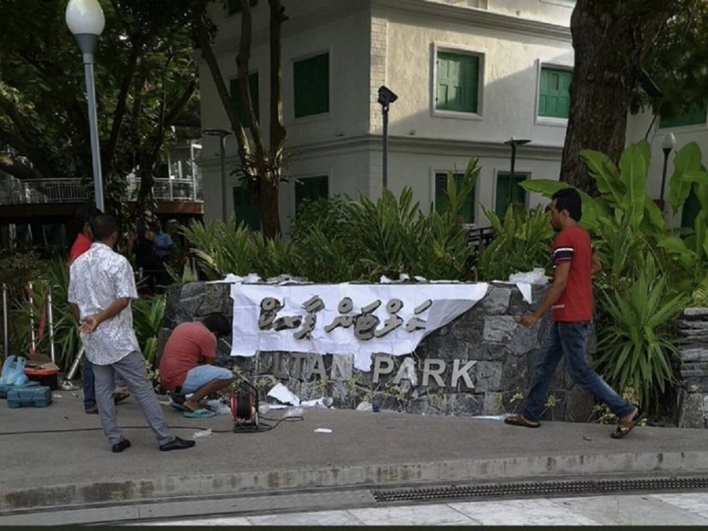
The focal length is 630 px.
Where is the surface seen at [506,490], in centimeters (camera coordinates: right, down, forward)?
(104, 154, 430)

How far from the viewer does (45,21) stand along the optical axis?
36.6ft

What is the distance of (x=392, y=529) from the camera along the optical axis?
3656 millimetres

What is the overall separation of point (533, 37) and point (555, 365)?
13229 mm

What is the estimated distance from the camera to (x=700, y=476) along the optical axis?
15.0 feet

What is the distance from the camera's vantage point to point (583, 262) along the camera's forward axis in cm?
471

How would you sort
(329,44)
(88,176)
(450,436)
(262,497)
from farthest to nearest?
(88,176)
(329,44)
(450,436)
(262,497)

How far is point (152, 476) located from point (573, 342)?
10.3 feet

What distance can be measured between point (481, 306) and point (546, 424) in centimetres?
113

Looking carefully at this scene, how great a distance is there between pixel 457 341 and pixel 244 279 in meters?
2.28

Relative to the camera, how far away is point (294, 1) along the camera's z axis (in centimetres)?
1533

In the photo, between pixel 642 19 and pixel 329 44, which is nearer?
pixel 642 19

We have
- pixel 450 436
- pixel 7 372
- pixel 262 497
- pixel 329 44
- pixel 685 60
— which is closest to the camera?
pixel 262 497

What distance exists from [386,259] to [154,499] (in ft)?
10.7

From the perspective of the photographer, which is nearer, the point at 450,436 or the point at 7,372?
the point at 450,436

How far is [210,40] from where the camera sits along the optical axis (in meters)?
15.4

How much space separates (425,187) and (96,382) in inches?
450

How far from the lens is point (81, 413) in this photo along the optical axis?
18.8ft

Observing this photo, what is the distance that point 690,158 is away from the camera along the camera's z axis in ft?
22.4

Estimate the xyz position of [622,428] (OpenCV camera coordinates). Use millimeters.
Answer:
(2090, 1272, 4888)

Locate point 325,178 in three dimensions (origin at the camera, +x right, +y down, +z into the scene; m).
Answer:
(-0.69, -2.12, 15.34)

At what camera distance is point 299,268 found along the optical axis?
6736 millimetres

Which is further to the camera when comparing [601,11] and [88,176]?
[88,176]
